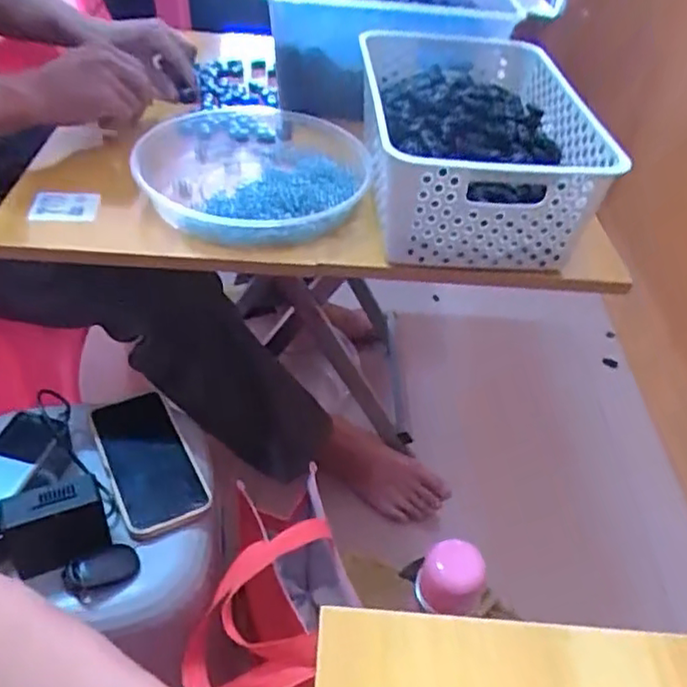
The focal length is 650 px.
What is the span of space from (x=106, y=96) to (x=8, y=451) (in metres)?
0.361

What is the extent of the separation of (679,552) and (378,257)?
105.8cm

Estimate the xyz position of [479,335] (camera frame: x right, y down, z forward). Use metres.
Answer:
(0.275, -0.016, 1.326)

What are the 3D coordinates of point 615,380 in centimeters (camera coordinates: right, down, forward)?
(54.8, 7.5, 132.0)

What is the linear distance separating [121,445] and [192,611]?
17.9 centimetres

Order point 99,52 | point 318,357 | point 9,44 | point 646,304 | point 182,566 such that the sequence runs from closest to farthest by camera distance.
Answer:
point 182,566 → point 99,52 → point 9,44 → point 318,357 → point 646,304

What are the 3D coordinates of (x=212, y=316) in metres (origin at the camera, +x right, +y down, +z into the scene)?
(-0.155, -0.032, 0.772)

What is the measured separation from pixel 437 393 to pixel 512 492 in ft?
0.882

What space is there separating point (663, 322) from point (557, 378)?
228mm

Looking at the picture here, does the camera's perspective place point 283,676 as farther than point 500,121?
No

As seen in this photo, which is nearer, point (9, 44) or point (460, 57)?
point (460, 57)

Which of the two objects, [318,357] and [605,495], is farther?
[605,495]

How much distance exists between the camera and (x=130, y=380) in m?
0.806

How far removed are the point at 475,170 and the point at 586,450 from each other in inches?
39.71

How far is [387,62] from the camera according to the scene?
0.709m

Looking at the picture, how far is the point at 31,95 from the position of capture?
645mm

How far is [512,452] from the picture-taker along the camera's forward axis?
1403mm

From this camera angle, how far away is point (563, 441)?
4.514 ft

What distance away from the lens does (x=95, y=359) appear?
78.3 centimetres

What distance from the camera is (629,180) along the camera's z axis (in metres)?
1.232

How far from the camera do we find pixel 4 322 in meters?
0.747

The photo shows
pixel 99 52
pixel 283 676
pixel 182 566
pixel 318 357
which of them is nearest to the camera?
pixel 283 676

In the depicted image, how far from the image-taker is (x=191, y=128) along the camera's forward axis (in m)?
0.705
